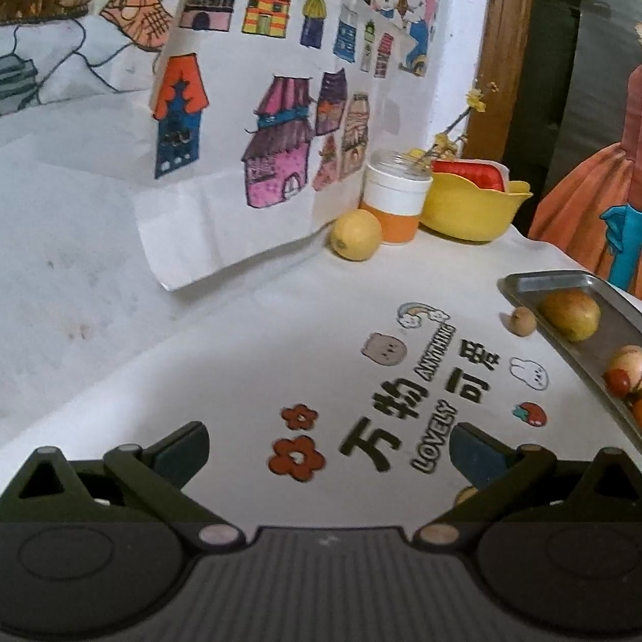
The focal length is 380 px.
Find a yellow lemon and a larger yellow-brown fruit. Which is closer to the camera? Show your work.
Yellow lemon: at (358, 230), depth ≈ 38.1 cm
Larger yellow-brown fruit: at (569, 310), depth ≈ 31.9 cm
Comparison: 31.9 < 38.1
Closer to the camera: larger yellow-brown fruit
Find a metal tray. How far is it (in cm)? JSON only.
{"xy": [623, 324], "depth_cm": 37.7}
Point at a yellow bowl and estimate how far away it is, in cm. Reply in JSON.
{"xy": [459, 210], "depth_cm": 46.5}
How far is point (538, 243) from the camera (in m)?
0.583
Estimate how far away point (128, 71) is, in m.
0.144
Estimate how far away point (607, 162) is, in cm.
61.0
